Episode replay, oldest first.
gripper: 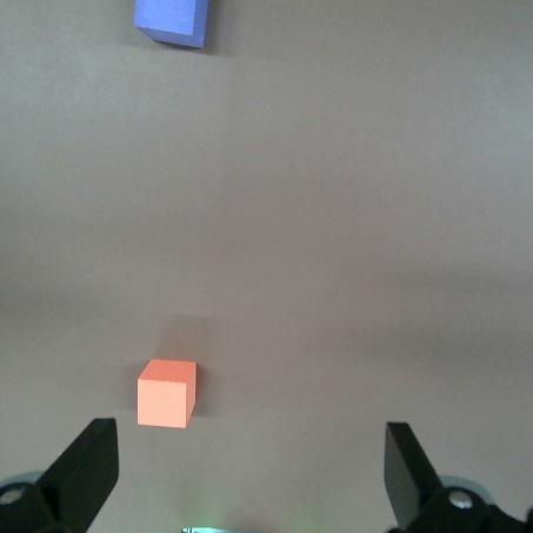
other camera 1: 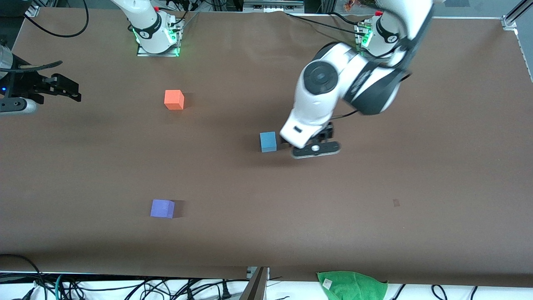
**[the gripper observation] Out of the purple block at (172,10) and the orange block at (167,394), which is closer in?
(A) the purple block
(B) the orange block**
(A)

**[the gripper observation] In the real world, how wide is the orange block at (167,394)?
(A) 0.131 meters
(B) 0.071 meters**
(B)

